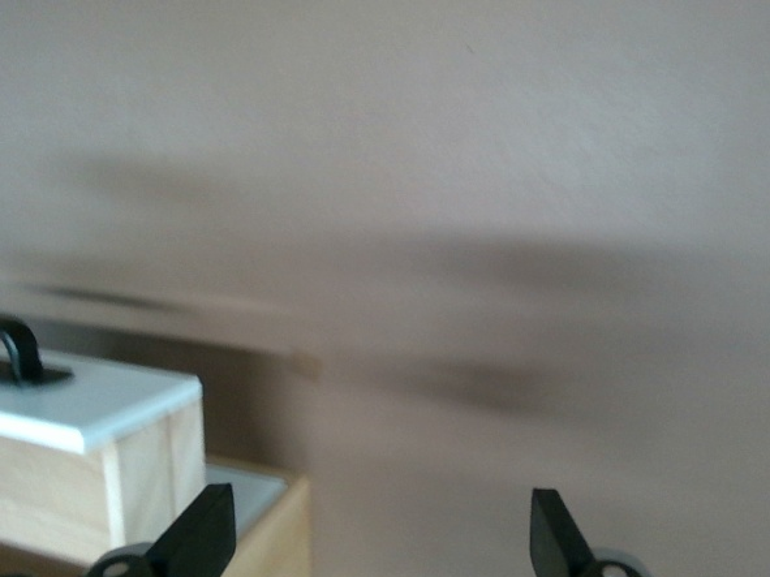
Q: teleop check: sideways distance from claw to the handle?
A: left by 22.1 cm
Q: What distance is the handle from the camera at?
A: 29.0 cm
